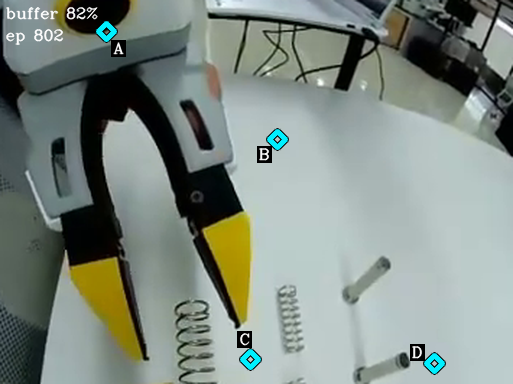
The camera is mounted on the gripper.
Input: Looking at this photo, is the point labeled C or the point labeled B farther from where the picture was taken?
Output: point labeled B
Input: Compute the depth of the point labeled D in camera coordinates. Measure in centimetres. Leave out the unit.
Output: 22.4
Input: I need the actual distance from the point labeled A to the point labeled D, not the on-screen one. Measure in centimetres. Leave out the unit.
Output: 33.8
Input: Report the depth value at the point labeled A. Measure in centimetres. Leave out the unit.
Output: 9.1
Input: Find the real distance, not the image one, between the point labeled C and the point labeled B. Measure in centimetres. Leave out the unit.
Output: 26.8
